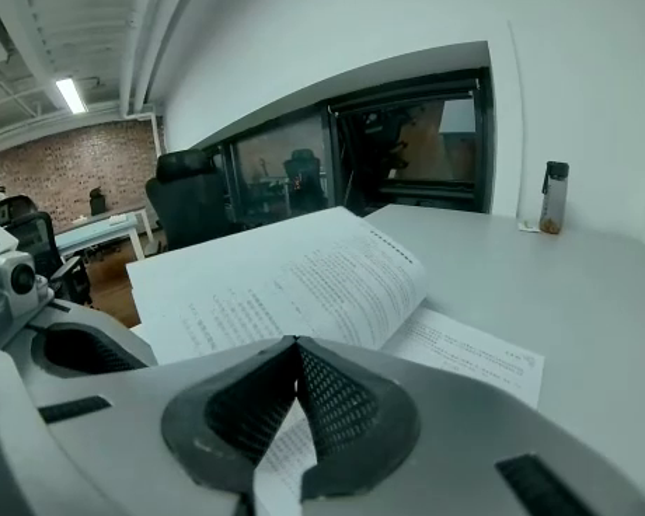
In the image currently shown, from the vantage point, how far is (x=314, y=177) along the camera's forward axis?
1.645m

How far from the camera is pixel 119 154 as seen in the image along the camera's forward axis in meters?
2.491

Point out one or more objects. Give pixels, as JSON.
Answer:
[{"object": "brick wall", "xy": [75, 171]}]

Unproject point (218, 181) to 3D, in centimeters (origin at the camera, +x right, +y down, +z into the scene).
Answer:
(-70.0, -51.1, 126.7)

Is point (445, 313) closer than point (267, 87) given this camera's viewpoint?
Yes

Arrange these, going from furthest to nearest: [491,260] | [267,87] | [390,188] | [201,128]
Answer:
[201,128]
[390,188]
[267,87]
[491,260]

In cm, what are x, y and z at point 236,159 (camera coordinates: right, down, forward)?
(-104.0, -120.4, 228.6)

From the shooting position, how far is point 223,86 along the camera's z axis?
4.344 ft

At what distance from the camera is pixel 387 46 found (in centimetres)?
60.8

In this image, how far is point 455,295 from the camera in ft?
0.996

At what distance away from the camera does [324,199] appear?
66.00 inches

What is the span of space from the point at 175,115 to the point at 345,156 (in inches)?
108.73

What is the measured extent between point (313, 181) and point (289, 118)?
22.71 inches

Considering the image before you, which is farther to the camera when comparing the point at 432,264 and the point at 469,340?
the point at 432,264

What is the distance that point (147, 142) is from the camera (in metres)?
2.793

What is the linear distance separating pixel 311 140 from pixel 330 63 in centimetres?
73.4

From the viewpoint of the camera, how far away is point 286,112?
4.518ft

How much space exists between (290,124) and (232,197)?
1.387 m
